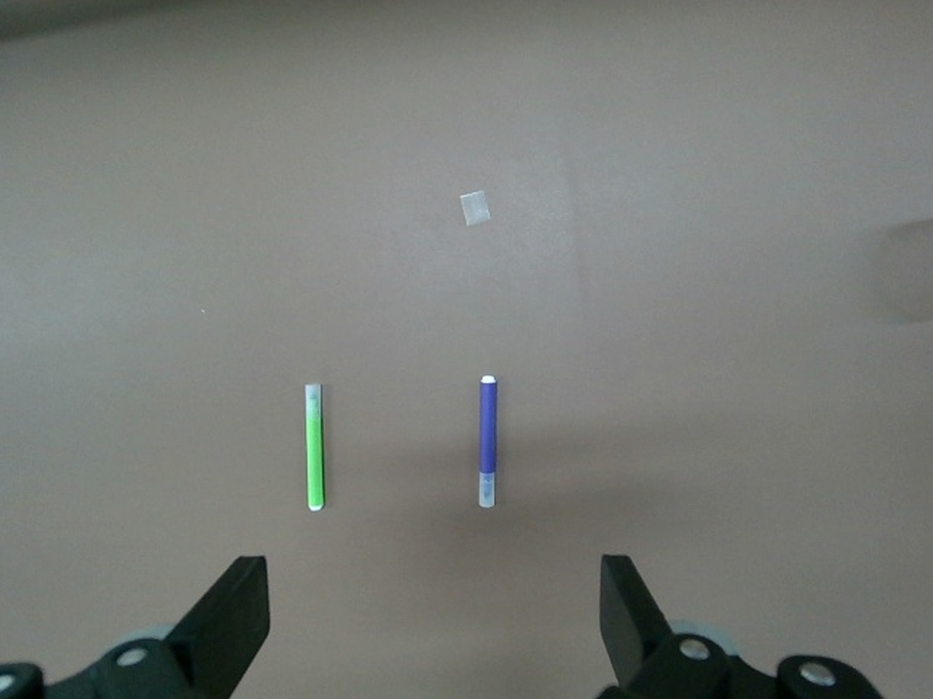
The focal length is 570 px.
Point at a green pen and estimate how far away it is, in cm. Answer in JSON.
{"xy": [312, 392], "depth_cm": 57.3}
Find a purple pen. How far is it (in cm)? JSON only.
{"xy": [487, 386], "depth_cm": 55.6}
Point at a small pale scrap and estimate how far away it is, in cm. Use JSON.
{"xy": [474, 204], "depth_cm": 54.2}
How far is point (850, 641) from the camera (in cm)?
55.1
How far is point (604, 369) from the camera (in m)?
0.547
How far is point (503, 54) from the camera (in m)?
0.524
